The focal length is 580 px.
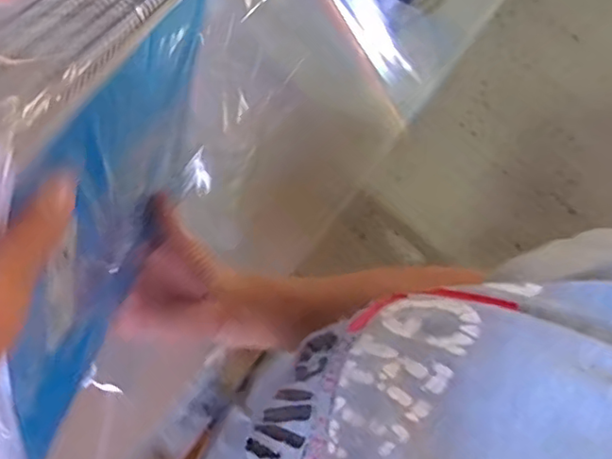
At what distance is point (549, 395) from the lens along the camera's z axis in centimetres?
24.7

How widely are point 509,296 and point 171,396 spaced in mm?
438

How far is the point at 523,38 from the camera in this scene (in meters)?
1.473

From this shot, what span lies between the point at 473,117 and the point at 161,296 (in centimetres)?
116.8

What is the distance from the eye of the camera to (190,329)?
1.430 feet

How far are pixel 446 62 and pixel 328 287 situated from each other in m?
0.242

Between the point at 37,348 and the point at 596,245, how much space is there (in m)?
0.332

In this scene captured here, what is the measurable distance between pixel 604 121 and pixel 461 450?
144.4 centimetres

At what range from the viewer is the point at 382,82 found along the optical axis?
55.7 centimetres

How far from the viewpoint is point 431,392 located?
0.903 ft

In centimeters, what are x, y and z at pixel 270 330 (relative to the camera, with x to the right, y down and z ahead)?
(-3.1, 7.0, 44.6)

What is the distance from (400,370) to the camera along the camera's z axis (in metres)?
0.287

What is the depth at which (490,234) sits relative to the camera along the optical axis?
4.656 feet

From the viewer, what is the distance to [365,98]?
22.03 inches

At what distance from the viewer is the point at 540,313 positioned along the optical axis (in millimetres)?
293

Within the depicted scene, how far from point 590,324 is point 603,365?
0.121ft

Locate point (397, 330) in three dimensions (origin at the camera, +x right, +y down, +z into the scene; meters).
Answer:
(0.038, 0.044, 0.306)

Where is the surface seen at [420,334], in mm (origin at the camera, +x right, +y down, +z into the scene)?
(46, 44, 297)
